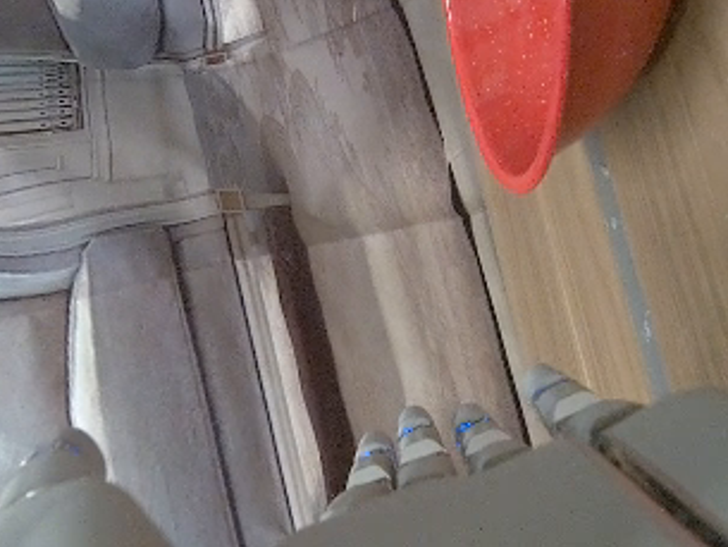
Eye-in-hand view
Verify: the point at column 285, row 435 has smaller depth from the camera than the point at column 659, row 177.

Nope.

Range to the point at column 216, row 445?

43.5 cm from the camera.

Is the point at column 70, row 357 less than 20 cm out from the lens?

Nope.

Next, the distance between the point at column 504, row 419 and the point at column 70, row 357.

Straight line: 39.7 cm.

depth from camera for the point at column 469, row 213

54.9 cm.

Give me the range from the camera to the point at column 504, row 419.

Around 49.6 cm.

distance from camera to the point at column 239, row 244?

I'd say 48.9 cm.

